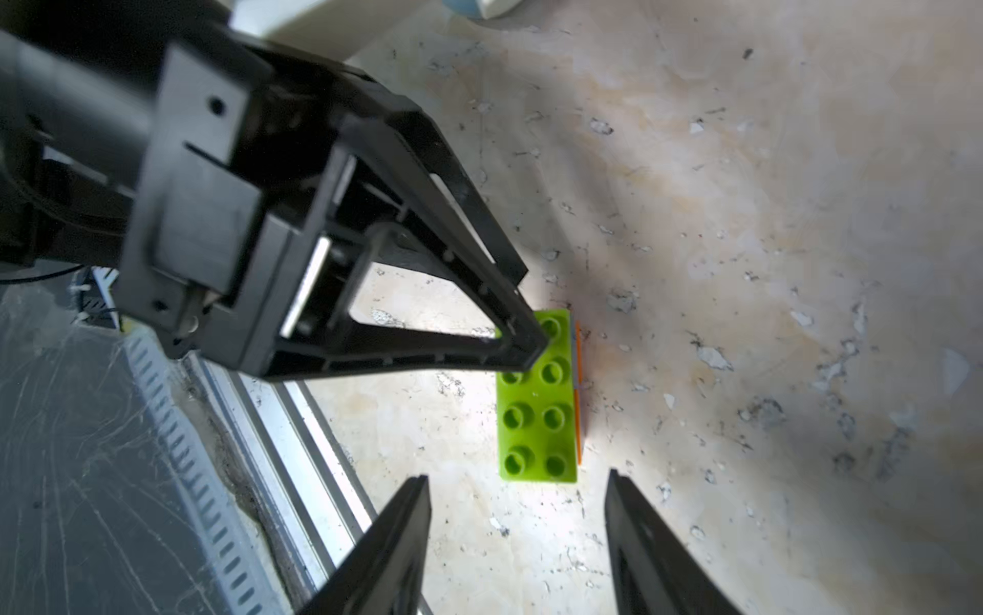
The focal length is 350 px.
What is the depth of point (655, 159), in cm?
19.6
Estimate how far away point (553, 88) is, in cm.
21.4
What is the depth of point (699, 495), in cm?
17.9
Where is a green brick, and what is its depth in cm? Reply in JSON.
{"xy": [537, 395], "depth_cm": 13.4}
